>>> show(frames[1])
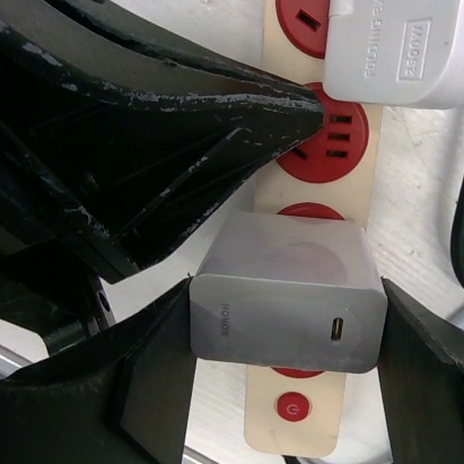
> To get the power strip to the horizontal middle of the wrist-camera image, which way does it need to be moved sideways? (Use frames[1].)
left
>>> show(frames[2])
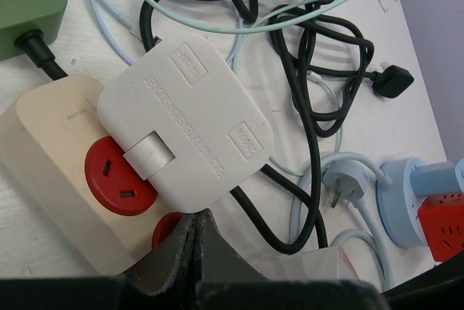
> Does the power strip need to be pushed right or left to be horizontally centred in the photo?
right
